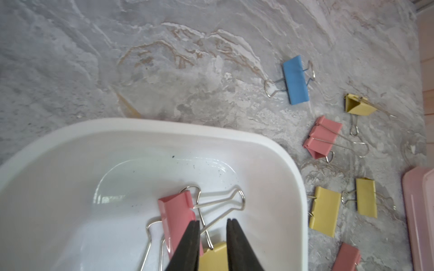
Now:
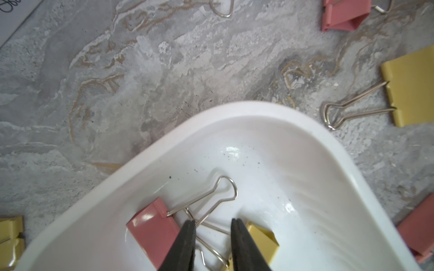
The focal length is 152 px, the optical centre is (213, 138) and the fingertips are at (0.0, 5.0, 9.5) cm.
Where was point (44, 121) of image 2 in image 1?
[107, 31]
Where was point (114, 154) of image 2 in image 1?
[143, 104]
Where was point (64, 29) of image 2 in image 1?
[178, 3]
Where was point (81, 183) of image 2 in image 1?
[92, 99]
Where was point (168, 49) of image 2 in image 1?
[230, 79]
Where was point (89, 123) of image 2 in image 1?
[143, 67]
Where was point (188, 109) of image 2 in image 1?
[216, 123]
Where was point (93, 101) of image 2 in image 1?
[159, 57]
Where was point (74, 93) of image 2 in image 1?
[150, 40]
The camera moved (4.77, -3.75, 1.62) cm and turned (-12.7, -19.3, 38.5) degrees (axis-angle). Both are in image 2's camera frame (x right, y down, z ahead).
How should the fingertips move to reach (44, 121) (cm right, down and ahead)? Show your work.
In image 1: (107, 31)
Lens distortion: small
With the camera's turn undone = (107, 31) rotated by (12.7, 19.3, -38.5) degrees = (114, 77)
Shift in x = 114 - 44 = 70 px
Pixels from centre = 114 - 213 = -99 px
Depth = (focal length * move right - pixels from centre * move ahead) / shift = (152 * 4.77 - (-99) * 1.62) / 70 = (725.04 - (-160.38)) / 70 = 885.42 / 70 = 12.6 cm
Right of the camera = (x - centre x) * depth / focal length = (44 - 213) * 12.6 / 152 = -14.0 cm
Down from the camera = (y - centre y) * depth / focal length = (121 - 138) * 12.6 / 152 = -1.4 cm
From the fingertips = (right, down, depth) - fingertips = (-14.0, -1.4, 12.6) - (0.0, 5.0, 9.5) = (-14.0, -6.4, 3.1) cm
Between the fingers? no
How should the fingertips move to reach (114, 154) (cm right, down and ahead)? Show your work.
In image 1: (143, 104)
Lens distortion: small
With the camera's turn undone = (143, 104) rotated by (12.7, 19.3, -38.5) degrees = (178, 108)
Shift in x = 178 - 114 = 64 px
Pixels from centre = 178 - 213 = -35 px
Depth = (focal length * move right - pixels from centre * move ahead) / shift = (152 * 4.77 - (-35) * 1.62) / 64 = (725.04 - (-56.7)) / 64 = 781.74 / 64 = 12.2 cm
Right of the camera = (x - centre x) * depth / focal length = (114 - 213) * 12.2 / 152 = -7.9 cm
Down from the camera = (y - centre y) * depth / focal length = (154 - 138) * 12.2 / 152 = 1.3 cm
From the fingertips = (right, down, depth) - fingertips = (-7.9, 1.3, 12.2) - (0.0, 5.0, 9.5) = (-7.9, -3.7, 2.7) cm
Between the fingers? no
